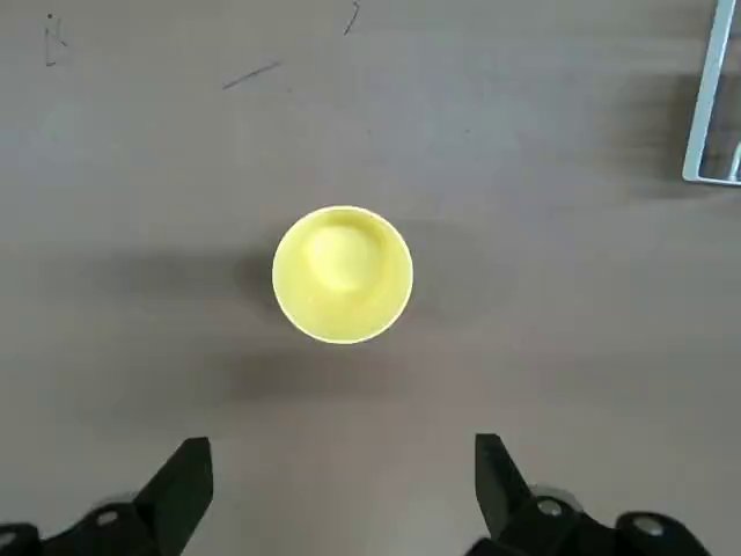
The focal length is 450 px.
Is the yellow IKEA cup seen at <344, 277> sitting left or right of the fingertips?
Left, judging by the image.

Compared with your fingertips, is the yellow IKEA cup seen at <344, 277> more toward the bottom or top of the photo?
The yellow IKEA cup seen at <344, 277> is nearer the top of the photo than the fingertips.

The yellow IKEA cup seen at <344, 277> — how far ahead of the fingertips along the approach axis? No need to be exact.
I'd say 7 inches.

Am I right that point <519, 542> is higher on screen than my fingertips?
No.

